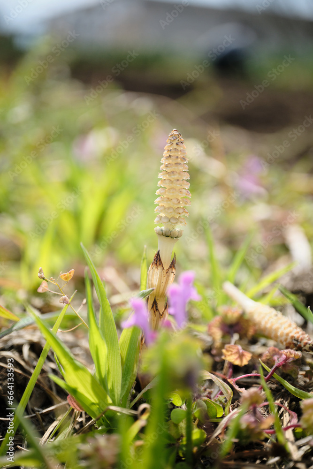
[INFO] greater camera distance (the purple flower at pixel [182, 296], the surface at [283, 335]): surface at [283, 335]
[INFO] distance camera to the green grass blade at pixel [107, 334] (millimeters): 119
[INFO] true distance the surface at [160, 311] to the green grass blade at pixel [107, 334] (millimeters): 16
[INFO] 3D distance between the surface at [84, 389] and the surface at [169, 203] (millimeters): 55
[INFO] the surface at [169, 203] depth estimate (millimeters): 113
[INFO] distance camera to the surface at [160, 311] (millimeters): 121
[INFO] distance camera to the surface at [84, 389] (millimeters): 115
